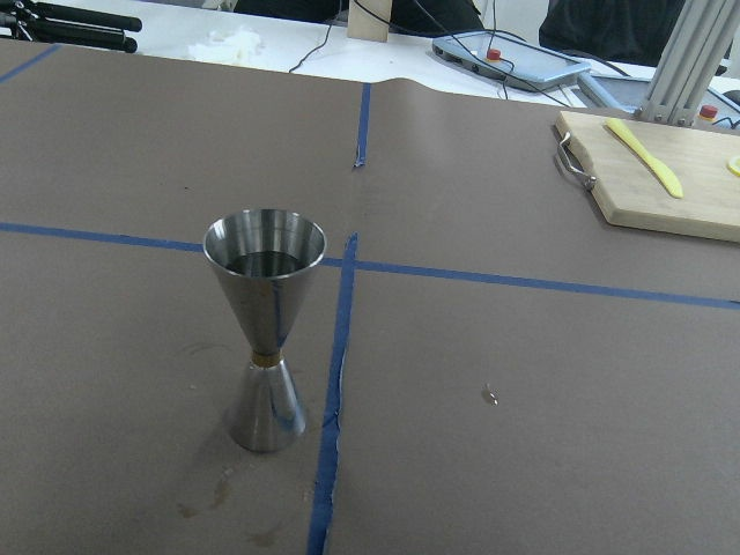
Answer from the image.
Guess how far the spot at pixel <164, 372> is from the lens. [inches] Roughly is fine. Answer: approximately 12 inches
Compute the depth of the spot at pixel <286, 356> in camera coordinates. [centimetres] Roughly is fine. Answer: approximately 32 centimetres
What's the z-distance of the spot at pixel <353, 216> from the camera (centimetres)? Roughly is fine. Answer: approximately 45 centimetres
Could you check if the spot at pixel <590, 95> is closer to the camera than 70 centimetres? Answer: no
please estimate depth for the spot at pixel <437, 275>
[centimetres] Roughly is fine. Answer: approximately 40 centimetres
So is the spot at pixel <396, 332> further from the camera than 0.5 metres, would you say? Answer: no
